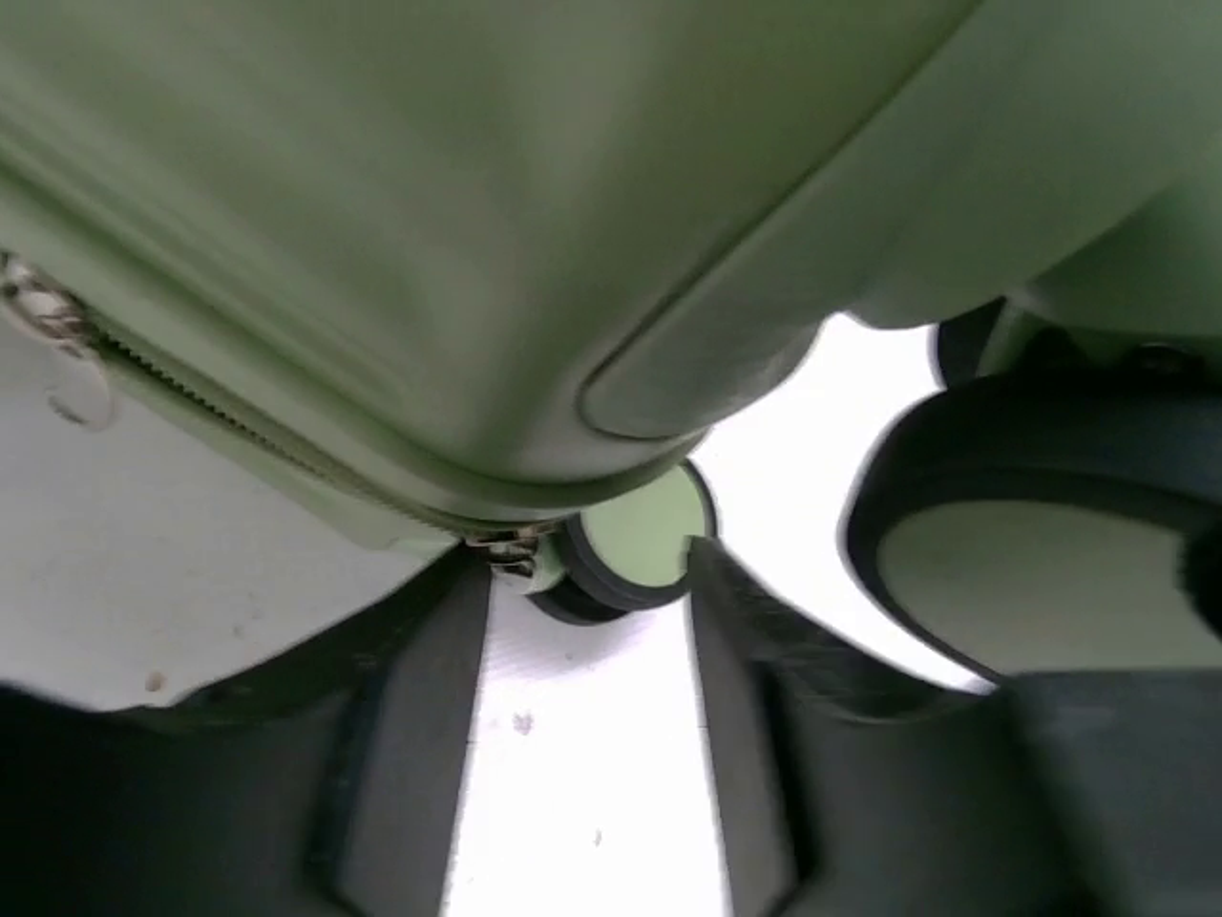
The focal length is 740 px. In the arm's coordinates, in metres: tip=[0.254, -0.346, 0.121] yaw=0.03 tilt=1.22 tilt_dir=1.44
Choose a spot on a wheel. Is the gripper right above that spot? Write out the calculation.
Wheel: at (621, 553)
Spot straight below the gripper: (473, 603)
Error right in the picture ≈ 0.040 m
Error up in the picture ≈ 0.014 m
Picture right, in the arm's axes = (cos(yaw), sin(yaw)) = (cos(0.03), sin(0.03)) = (1.000, 0.030)
Picture up, in the arm's axes = (-sin(yaw), cos(yaw)) = (-0.030, 1.000)
Move = error right × picture right + error up × picture up = 0.040 × (1.000, 0.030) + 0.014 × (-0.030, 1.000) = (0.040, 0.015) m
Target = tip + move = (0.254, -0.346) + (0.040, 0.015) = (0.294, -0.331) m
Length of the move = √(0.040² + 0.015²) = 0.043 m
Lined up (within 0.02 m)? 0.043 ≥ 0.02, so no
